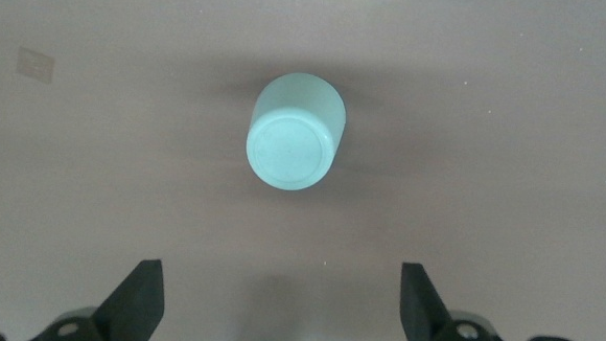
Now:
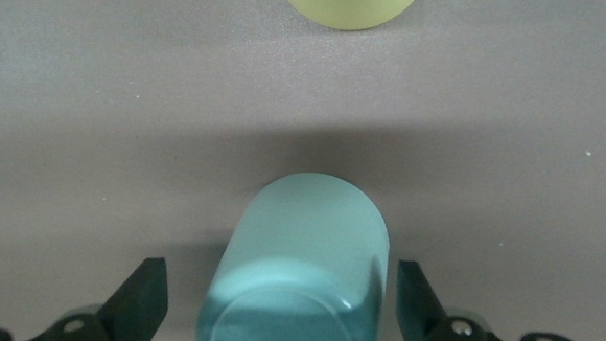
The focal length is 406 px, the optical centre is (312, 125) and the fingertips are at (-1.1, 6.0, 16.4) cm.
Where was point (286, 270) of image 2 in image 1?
[295, 113]
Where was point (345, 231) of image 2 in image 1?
[325, 105]
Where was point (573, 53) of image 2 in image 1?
[470, 23]
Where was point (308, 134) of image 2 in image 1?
[308, 50]
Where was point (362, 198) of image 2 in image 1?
[335, 92]
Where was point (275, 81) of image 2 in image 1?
[290, 13]
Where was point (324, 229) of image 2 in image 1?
[314, 101]
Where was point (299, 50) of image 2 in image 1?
out of view
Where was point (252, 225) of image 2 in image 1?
[272, 95]
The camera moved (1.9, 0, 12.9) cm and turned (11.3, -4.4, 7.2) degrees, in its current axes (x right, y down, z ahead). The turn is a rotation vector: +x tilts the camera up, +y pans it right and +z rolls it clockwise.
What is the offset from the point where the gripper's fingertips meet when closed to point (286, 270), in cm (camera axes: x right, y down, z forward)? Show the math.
In image 1: (295, 113)
Lens distortion: small
With the camera's turn undone = (295, 113) rotated by (-11.3, 4.4, -7.2) degrees = (330, 194)
Disparity in y = 194 - 270 = -76 px
Pixels from centre = 194 - 125 = 69 px
Depth = (focal length × move down - pixels from centre × move ahead) / disparity = (406 × 0 - 69 × 12.9) / (-76) = (0 - 890.1) / (-76) = -890.1 / (-76) = 11.7 cm
Right of the camera = (x - centre x) × depth / focal length = (286 - 312) × 11.7 / 406 = -0.7 cm
Down from the camera = (y - centre y) × depth / focal length = (270 - 125) × 11.7 / 406 = 4.2 cm
Offset = (right, down, depth) - fingertips = (-0.7, 4.2, 11.7) - (-1.1, 6.0, 16.4) = (0.4, -1.8, -4.7) cm
Would closing now pinch that exact spot? no
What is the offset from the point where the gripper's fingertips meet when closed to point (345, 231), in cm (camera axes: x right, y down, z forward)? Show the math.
In image 1: (325, 105)
Lens distortion: small
With the camera's turn undone = (325, 105) rotated by (-11.3, 4.4, -7.2) degrees = (359, 182)
Disparity in y = 182 - 231 = -49 px
Pixels from centre = 182 - 125 = 57 px
Depth = (focal length × move down - pixels from centre × move ahead) / disparity = (406 × 0 - 57 × 12.9) / (-49) = (0 - 735.3) / (-49) = -735.3 / (-49) = 15.0 cm
Right of the camera = (x - centre x) × depth / focal length = (345 - 312) × 15.0 / 406 = 1.2 cm
Down from the camera = (y - centre y) × depth / focal length = (231 - 125) × 15.0 / 406 = 3.9 cm
Offset = (right, down, depth) - fingertips = (1.2, 3.9, 15.0) - (-1.1, 6.0, 16.4) = (2.3, -2.1, -1.4) cm
Would closing now pinch that exact spot? no
